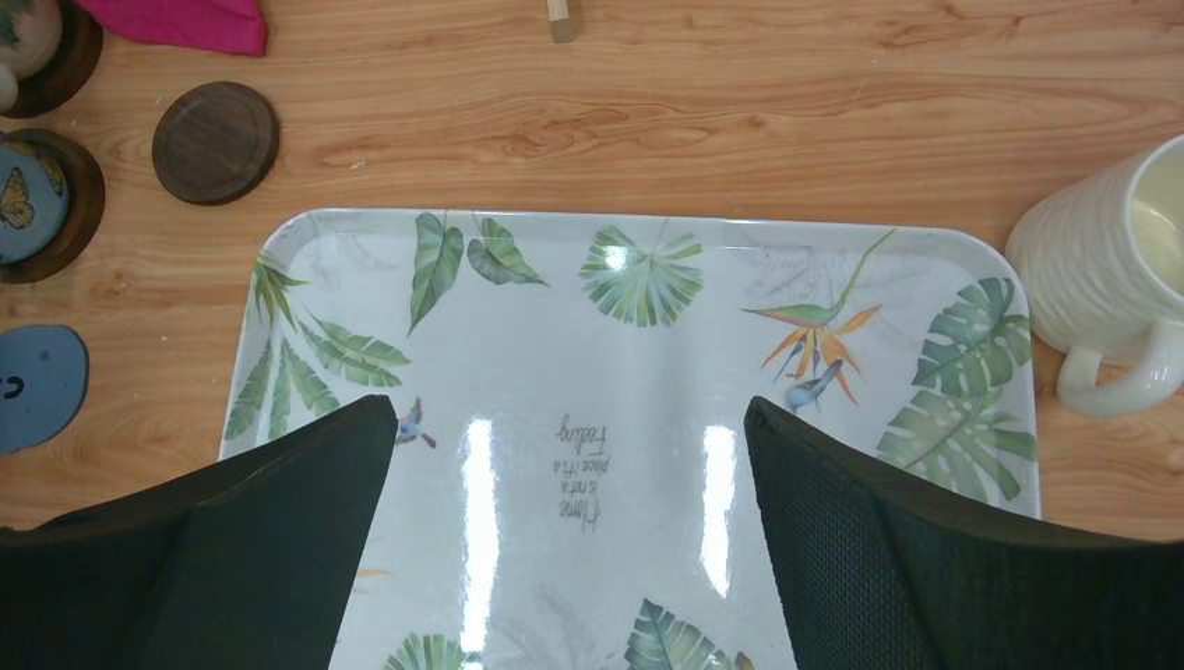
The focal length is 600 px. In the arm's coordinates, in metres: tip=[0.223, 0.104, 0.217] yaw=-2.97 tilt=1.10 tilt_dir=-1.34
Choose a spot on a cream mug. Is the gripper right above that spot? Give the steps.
Cream mug: at (1095, 243)
Where the gripper would land: (621, 444)
Gap right in the image ≈ 0.223 m
Gap up in the image ≈ 0.086 m
Image right, in the arm's axes = (cos(yaw), sin(yaw)) = (cos(-2.97), sin(-2.97)) = (-0.985, -0.171)
Image up, in the arm's axes = (-sin(yaw), cos(yaw)) = (0.171, -0.985)
Move = gap right * image right + gap up * image up = 0.223 * (-0.985, -0.171) + 0.086 * (0.171, -0.985) = (-0.205, -0.123) m
Target = tip + move = (0.223, 0.104) + (-0.205, -0.123) = (0.018, -0.019) m
Distance to move = sqrt((-0.205)^2 + (-0.123)^2) = 0.239 m
Lined up (within 0.02 m)? 0.239 >= 0.02, so no
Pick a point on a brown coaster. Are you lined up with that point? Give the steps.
Brown coaster: at (215, 143)
Where the gripper would land: (621, 444)
Gap right in the image ≈ -0.272 m
Gap up in the image ≈ 0.202 m
Image right, in the arm's axes = (cos(yaw), sin(yaw)) = (cos(-2.97), sin(-2.97)) = (-0.985, -0.171)
Image up, in the arm's axes = (-sin(yaw), cos(yaw)) = (0.171, -0.985)
Move = gap right * image right + gap up * image up = -0.272 * (-0.985, -0.171) + 0.202 * (0.171, -0.985) = (0.302, -0.152) m
Target = tip + move = (0.223, 0.104) + (0.302, -0.152) = (0.525, -0.048) m
Distance to move = sqrt(0.302^2 + (-0.152)^2) = 0.338 m
Lined up (within 0.02 m)? 0.338 >= 0.02, so no
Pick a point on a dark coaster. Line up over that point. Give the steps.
Dark coaster: at (42, 349)
Where the gripper would land: (621, 444)
Gap right in the image ≈ -0.383 m
Gap up in the image ≈ 0.063 m
Image right, in the arm's axes = (cos(yaw), sin(yaw)) = (cos(-2.97), sin(-2.97)) = (-0.985, -0.171)
Image up, in the arm's axes = (-sin(yaw), cos(yaw)) = (0.171, -0.985)
Move = gap right * image right + gap up * image up = -0.383 * (-0.985, -0.171) + 0.063 * (0.171, -0.985) = (0.388, 0.003) m
Target = tip + move = (0.223, 0.104) + (0.388, 0.003) = (0.611, 0.107) m
Distance to move = sqrt(0.388^2 + 0.003^2) = 0.388 m
Lined up before moving (within 0.02 m)? 0.388 >= 0.02, so no
